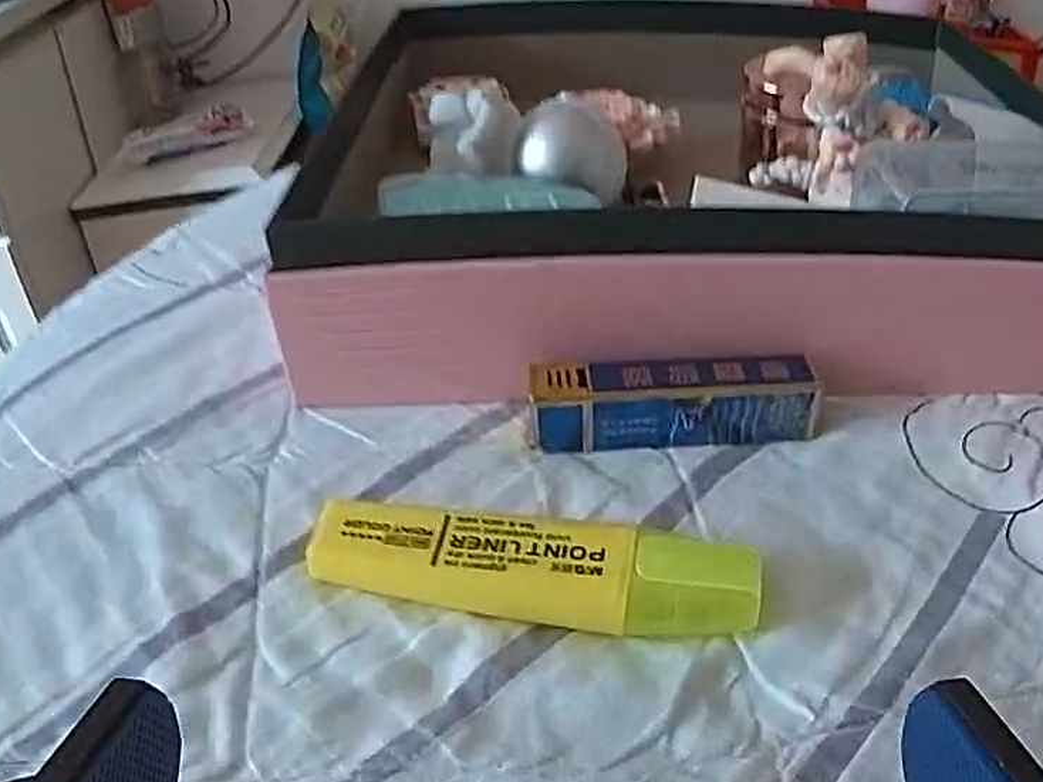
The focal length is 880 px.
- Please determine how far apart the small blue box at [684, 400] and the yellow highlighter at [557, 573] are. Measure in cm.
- It's about 6.4 cm.
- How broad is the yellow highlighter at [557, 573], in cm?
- About 2.4 cm.
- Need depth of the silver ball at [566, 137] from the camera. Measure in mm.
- 292 mm or so.
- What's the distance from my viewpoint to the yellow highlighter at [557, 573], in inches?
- The depth is 7.4 in.
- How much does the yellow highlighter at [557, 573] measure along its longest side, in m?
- It's about 0.103 m long.
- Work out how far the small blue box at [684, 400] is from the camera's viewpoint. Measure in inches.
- It's 8.9 in away.
